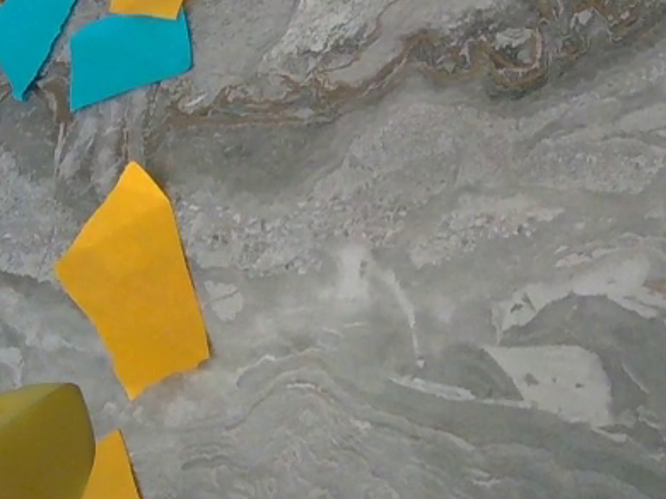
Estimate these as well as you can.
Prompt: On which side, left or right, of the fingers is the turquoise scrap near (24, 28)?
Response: Left.

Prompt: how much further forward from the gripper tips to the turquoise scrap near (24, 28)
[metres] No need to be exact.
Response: Approximately 0.22 m.

